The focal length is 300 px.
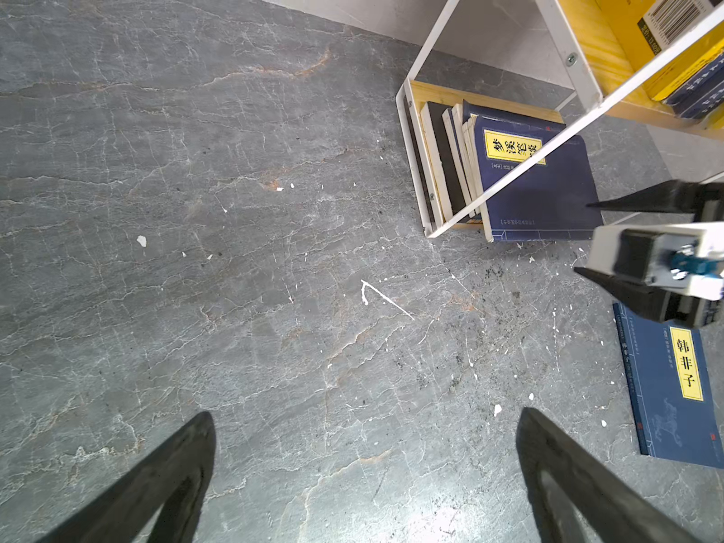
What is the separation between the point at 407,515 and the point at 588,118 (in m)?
0.320

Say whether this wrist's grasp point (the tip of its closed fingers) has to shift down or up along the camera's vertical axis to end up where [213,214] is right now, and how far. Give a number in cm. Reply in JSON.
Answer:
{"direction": "up", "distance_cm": 9.8}

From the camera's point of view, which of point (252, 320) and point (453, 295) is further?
point (453, 295)

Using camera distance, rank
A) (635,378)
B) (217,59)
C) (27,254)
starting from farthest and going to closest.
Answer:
(635,378)
(217,59)
(27,254)

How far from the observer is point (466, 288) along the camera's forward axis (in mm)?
366

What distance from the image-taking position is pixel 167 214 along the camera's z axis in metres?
0.277

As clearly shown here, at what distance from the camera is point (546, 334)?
387mm

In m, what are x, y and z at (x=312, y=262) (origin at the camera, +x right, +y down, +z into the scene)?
(-0.049, -0.009, 0.306)

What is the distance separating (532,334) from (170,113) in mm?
471

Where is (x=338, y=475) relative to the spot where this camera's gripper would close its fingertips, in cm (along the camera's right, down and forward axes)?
(-2.0, 11.1, 16.3)

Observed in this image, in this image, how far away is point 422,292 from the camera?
13.44 inches

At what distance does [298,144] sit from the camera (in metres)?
0.346

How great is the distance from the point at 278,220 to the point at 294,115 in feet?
0.442

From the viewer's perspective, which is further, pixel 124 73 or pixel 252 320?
pixel 124 73

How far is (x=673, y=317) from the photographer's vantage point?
23.5 cm

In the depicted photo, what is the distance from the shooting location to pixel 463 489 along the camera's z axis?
0.292 metres

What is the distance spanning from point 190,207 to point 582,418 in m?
0.484

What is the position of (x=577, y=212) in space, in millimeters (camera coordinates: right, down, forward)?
(262, -67, 360)

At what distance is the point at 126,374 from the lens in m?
0.235

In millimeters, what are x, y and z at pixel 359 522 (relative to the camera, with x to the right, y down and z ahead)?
(-2, 190, 256)

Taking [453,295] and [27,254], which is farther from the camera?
[453,295]

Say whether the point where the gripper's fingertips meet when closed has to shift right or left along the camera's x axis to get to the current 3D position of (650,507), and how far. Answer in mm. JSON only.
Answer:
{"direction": "right", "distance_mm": 45}

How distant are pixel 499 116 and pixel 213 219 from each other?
32.7cm

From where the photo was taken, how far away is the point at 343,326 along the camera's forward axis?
29.6cm

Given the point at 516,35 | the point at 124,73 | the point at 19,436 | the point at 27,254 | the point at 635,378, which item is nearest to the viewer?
the point at 19,436

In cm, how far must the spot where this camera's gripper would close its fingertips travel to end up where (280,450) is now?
18.9

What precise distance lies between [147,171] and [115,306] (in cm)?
11.9
